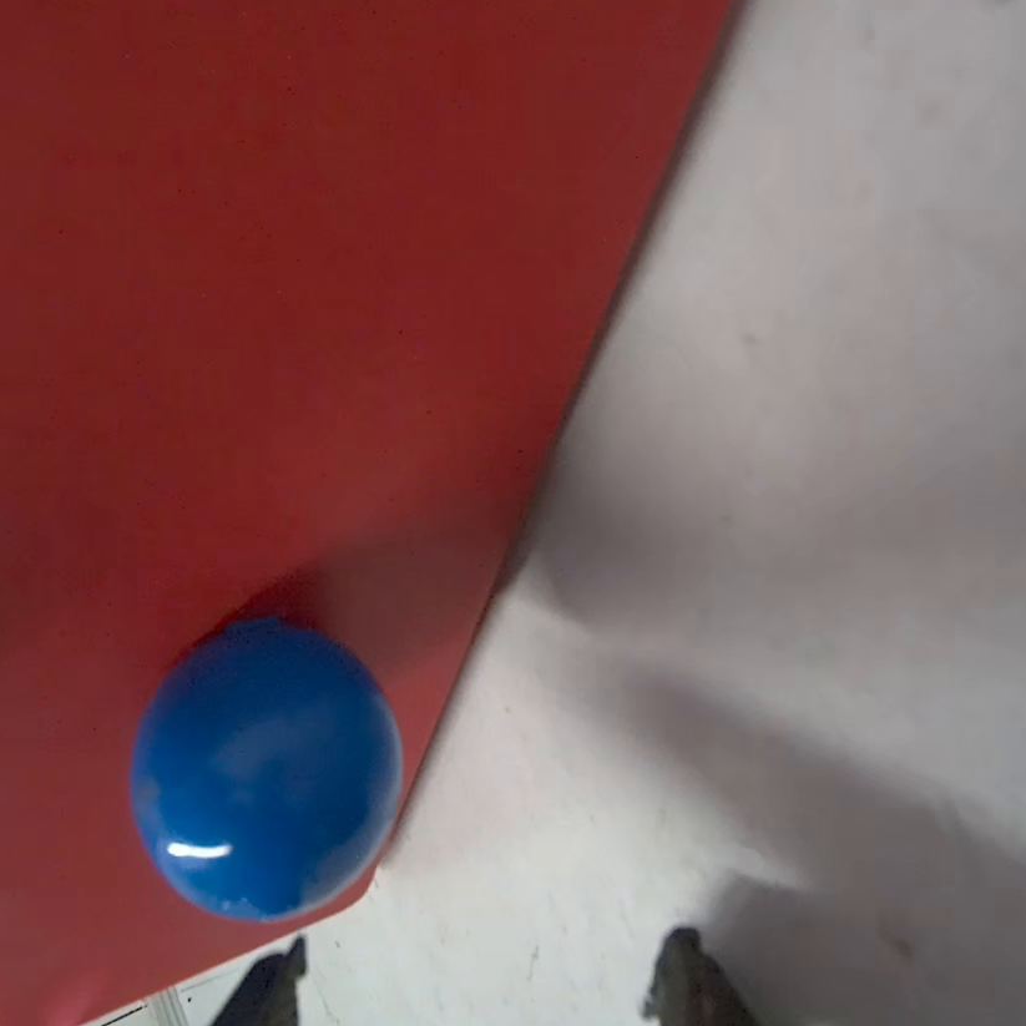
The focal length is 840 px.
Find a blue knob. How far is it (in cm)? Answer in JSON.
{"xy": [271, 739], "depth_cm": 9.0}
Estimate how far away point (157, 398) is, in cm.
7.2
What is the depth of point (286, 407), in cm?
7.9
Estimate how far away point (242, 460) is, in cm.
8.1
